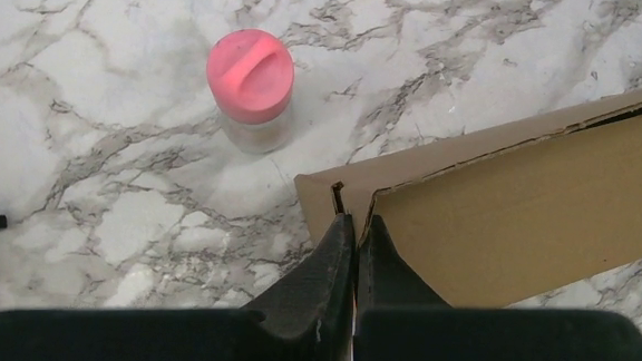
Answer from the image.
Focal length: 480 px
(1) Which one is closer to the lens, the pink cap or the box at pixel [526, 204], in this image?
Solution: The box.
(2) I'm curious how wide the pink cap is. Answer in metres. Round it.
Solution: 0.04 m.
